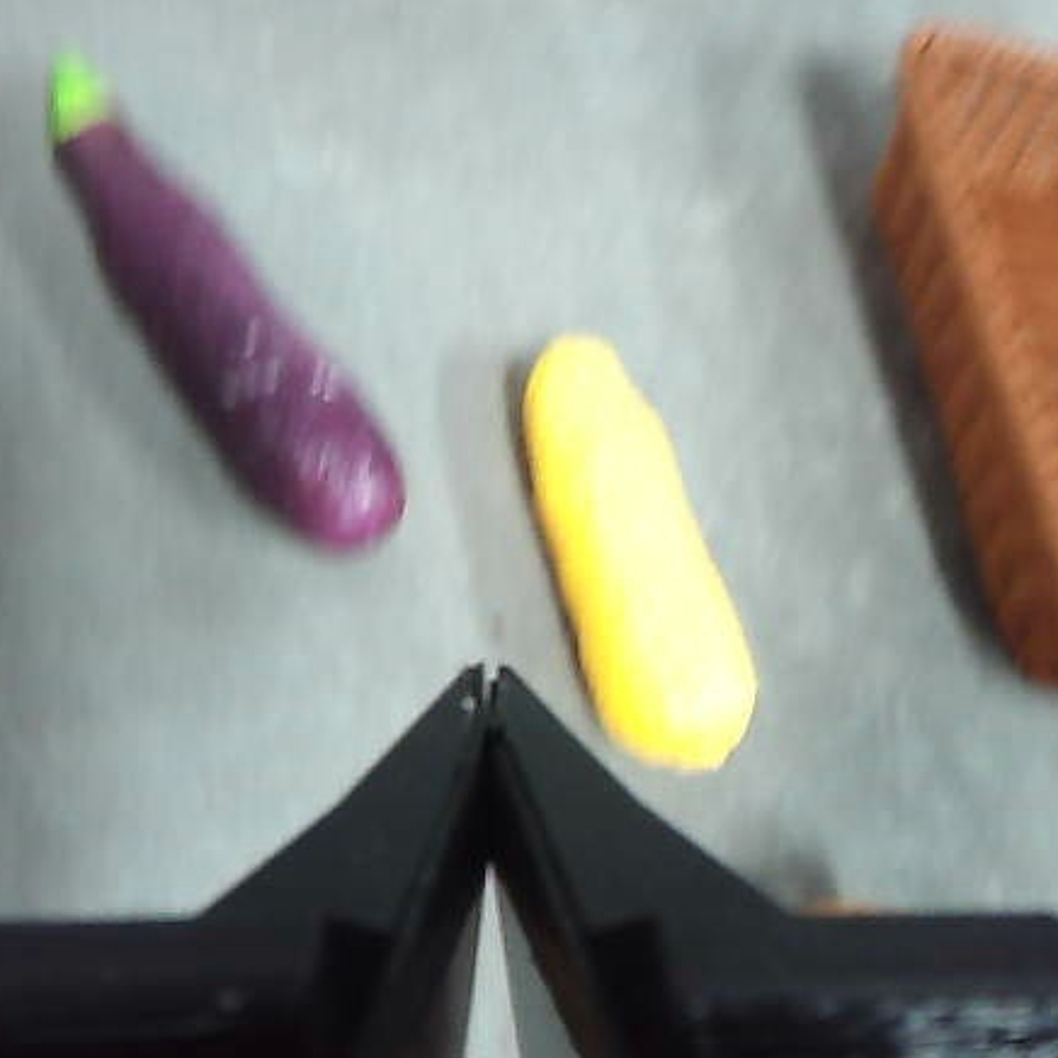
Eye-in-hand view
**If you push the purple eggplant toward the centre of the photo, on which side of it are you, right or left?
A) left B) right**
A

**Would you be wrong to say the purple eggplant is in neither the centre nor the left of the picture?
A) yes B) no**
A

